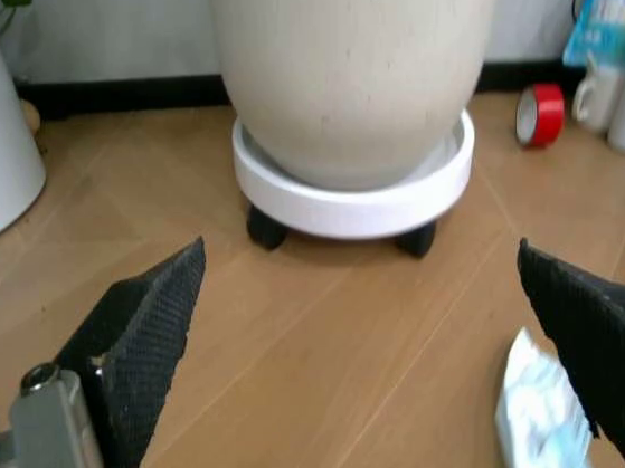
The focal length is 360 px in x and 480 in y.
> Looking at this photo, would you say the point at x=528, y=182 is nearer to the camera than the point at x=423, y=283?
Nope.
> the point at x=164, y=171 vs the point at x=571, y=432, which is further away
The point at x=164, y=171.
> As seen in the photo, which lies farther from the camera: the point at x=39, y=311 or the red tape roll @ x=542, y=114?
The red tape roll @ x=542, y=114.
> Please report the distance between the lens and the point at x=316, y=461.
Approx. 360 mm.
